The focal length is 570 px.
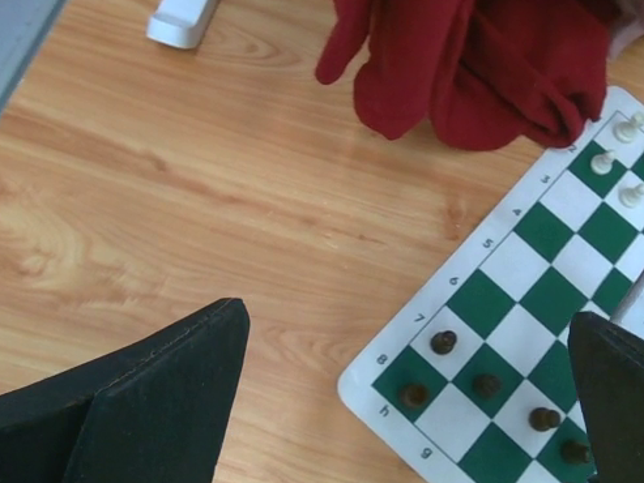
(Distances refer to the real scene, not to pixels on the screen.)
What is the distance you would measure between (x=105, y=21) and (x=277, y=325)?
0.866ft

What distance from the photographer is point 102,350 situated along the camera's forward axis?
37.5 centimetres

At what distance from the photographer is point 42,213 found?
0.40m

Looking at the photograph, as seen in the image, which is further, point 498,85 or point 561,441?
point 498,85

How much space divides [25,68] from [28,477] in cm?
45.3

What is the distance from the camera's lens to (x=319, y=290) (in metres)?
0.39

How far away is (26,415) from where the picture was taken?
0.08 metres

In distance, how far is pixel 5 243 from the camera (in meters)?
0.40

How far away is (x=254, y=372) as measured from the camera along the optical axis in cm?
37.0

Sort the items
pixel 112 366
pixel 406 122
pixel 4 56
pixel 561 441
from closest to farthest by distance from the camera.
pixel 112 366 → pixel 406 122 → pixel 561 441 → pixel 4 56

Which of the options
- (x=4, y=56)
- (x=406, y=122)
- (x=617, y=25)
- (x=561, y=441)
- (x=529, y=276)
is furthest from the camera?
(x=4, y=56)

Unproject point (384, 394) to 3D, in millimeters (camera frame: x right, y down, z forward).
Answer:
(41, 100, 363)

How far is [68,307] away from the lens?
0.38 metres

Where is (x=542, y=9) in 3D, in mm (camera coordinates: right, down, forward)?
(160, -169, 391)

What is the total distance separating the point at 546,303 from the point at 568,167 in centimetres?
11.0

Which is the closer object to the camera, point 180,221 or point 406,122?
point 406,122

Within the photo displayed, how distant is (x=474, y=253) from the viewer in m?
0.39

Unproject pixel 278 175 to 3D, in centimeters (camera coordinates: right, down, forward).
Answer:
(-2.9, -4.7, 41.1)

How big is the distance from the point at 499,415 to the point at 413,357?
69 mm

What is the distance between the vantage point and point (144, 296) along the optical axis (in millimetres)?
385

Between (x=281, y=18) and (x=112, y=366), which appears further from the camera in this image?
(x=281, y=18)

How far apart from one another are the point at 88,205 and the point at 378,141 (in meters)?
0.20

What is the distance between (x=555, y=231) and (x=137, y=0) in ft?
1.18
